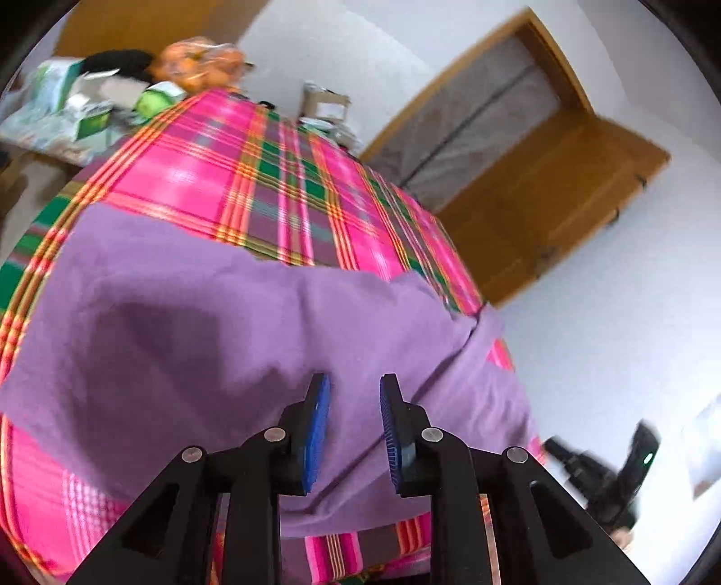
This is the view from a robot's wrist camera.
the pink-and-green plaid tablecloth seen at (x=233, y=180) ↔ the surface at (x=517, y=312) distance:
61.5 in
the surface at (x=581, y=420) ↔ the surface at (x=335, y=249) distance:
52.6 in
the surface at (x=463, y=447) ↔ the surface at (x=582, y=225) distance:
56.8 in
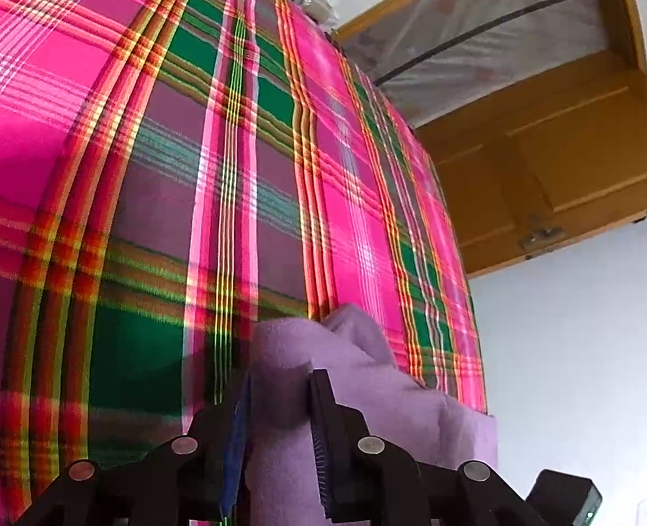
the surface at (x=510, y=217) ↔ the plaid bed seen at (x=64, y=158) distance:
56.0 in
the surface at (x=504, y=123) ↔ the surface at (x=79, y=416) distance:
73.8 in
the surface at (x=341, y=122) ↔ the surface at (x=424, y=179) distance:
11.3 in
